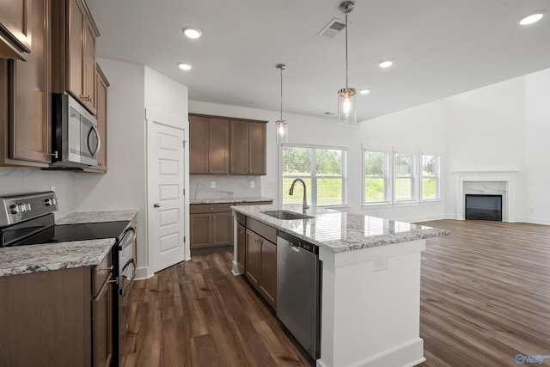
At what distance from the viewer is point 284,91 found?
441 centimetres

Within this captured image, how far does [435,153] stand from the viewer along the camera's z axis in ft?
26.6

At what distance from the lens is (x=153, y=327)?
7.30 ft

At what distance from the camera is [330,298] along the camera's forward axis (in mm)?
1561

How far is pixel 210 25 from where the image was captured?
8.21 feet

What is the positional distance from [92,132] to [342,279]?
2.13 metres

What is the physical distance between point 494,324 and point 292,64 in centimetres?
340

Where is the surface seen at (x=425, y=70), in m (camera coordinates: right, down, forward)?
(2.04, -1.53, 3.52)

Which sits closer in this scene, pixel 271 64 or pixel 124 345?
pixel 124 345

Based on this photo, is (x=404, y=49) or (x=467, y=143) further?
(x=467, y=143)

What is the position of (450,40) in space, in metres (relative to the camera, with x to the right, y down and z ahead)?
(1.87, -1.52, 2.77)

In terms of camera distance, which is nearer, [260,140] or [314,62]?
[314,62]

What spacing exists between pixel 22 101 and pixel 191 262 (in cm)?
317

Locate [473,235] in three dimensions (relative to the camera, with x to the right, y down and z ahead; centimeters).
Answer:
(449, 116, 588)

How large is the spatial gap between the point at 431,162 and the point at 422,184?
0.90 metres

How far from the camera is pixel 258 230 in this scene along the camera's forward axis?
2650 millimetres

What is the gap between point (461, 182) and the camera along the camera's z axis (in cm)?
822

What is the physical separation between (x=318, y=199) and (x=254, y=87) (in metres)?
3.10

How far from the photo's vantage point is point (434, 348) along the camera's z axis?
1.94 metres

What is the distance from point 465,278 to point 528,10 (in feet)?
9.50

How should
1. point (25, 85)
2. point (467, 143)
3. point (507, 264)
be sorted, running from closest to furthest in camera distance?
point (25, 85) → point (507, 264) → point (467, 143)

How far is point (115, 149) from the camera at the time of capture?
3.19 meters

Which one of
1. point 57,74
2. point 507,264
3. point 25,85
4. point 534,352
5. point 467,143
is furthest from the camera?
point 467,143
